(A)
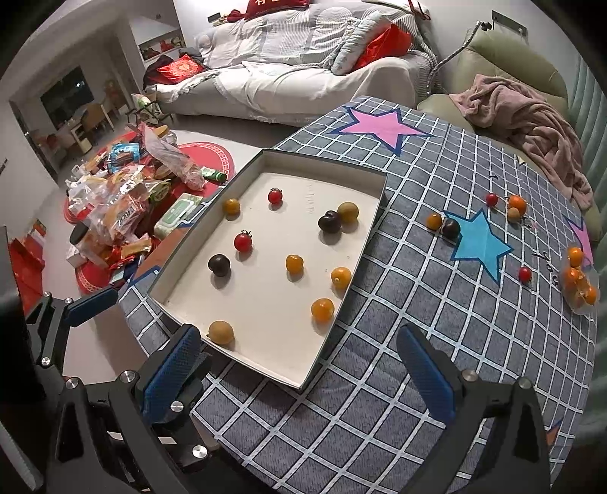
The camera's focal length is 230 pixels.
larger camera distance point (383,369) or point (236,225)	Point (236,225).
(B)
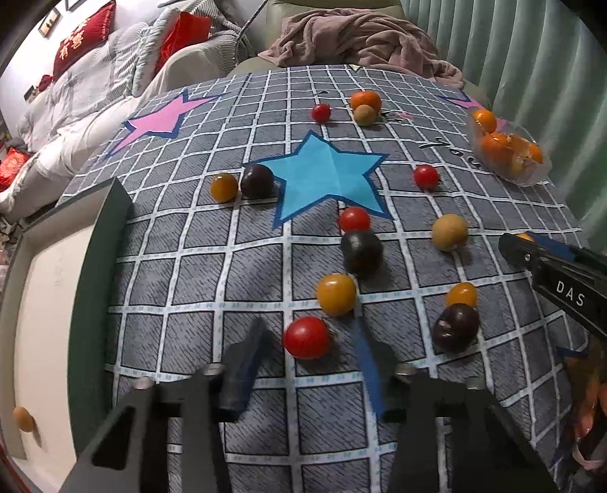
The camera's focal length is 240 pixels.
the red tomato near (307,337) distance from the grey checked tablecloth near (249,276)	57 millimeters.
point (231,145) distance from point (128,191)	124 millimeters.
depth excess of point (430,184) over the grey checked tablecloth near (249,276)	35 millimeters.
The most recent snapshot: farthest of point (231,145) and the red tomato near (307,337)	Point (231,145).
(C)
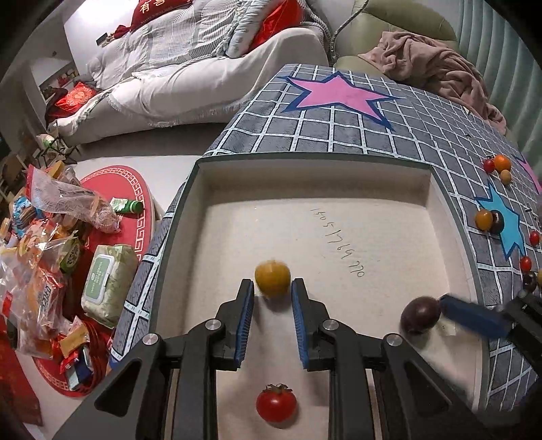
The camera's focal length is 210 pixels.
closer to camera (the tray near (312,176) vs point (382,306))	Point (382,306).
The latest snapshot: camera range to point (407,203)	161 millimeters.
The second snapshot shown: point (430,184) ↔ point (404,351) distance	136 millimeters.
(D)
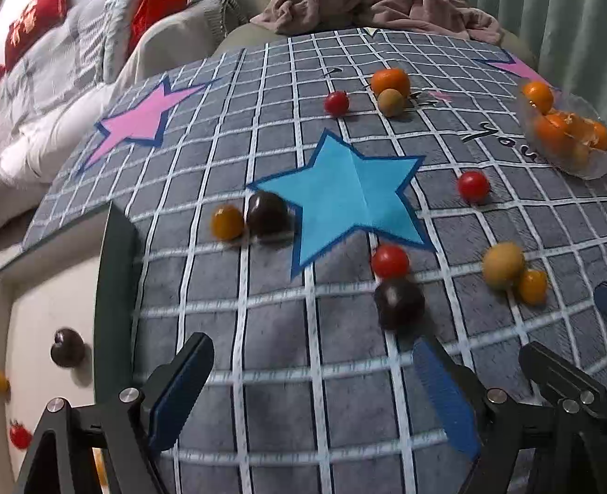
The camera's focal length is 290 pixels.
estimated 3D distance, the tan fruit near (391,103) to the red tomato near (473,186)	112 millimeters.
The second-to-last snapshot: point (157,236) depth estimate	155 millimeters.
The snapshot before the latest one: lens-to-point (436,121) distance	253 millimeters.
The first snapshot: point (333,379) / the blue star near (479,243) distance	266 millimeters.
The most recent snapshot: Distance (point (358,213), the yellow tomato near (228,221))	81 millimeters.
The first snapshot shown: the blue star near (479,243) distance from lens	256 millimeters.
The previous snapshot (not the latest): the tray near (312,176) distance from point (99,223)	483 millimeters.
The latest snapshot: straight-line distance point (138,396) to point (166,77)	521 millimeters.
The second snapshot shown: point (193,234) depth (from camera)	165 millimeters.
